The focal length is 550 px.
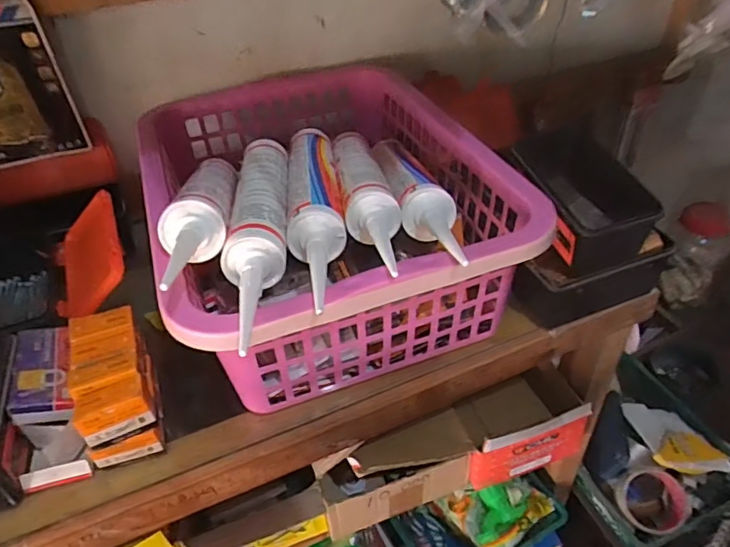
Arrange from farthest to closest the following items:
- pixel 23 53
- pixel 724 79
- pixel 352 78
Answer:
1. pixel 724 79
2. pixel 352 78
3. pixel 23 53

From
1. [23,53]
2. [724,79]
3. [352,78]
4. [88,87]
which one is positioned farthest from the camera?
[724,79]

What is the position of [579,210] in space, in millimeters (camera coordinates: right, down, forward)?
(221, -65, 564)

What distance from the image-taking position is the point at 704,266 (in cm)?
110.2

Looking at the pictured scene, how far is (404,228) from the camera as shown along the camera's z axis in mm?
474

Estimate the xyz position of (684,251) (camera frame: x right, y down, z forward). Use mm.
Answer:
(660, -46, 1130)

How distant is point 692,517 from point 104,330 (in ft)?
2.629

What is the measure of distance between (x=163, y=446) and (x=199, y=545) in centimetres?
14.8

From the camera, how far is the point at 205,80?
0.674m

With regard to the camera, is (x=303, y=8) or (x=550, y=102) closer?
(x=303, y=8)

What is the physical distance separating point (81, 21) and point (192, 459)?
1.543 feet

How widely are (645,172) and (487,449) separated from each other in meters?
0.887

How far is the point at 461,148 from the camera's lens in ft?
1.758

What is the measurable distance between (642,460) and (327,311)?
636 mm

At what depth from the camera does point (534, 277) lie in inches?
19.67

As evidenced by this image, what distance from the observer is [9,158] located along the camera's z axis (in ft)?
1.979

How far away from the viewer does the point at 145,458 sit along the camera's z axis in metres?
0.446

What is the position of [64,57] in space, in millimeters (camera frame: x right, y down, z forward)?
(-325, -235, 592)

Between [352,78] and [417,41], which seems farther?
[417,41]

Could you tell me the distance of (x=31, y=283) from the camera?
0.591 meters

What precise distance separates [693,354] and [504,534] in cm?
55.1

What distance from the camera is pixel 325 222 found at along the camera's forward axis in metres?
0.437
